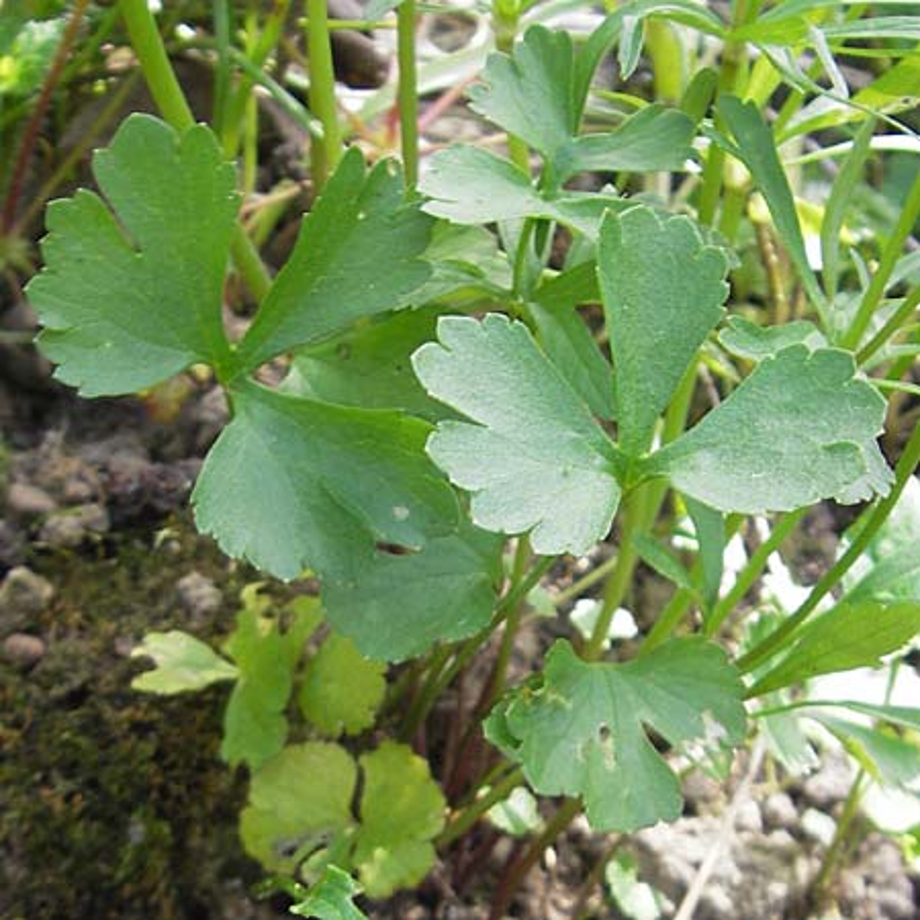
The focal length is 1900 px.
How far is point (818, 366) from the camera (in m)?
0.22
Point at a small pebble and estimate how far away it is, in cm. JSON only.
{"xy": [74, 526], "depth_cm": 30.6}
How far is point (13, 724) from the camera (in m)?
0.29
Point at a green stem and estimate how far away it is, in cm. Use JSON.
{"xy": [618, 575], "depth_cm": 28.3}
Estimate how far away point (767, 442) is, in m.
0.22
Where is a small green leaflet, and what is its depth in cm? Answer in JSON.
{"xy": [140, 262], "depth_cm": 24.4}
